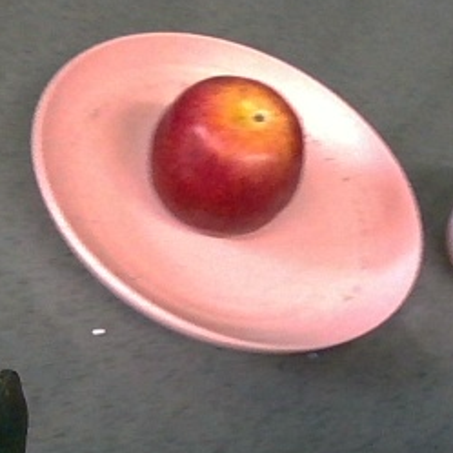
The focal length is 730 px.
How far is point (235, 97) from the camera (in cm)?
35.1
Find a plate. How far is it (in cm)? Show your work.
Position in the image: (321, 275)
Edge pixels: (41, 102), (410, 287)
Size in the image = √((410 − 41)² + (287 − 102)²) = 413 px
Actual size ≈ 21.5 cm
Distance = focal length × actual size ÷ size in the image = 730 × 21.5 ÷ 413 = 38.0 cm
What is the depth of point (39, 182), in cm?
33.5
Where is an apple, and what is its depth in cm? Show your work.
Position in the image: (228, 140)
Edge pixels: (227, 77), (227, 235)
Size in the image = 235 − 77 = 158 px
Actual size ≈ 7.8 cm
Distance = focal length × actual size ÷ size in the image = 730 × 7.8 ÷ 158 = 36.0 cm
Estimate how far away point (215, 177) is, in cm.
34.5
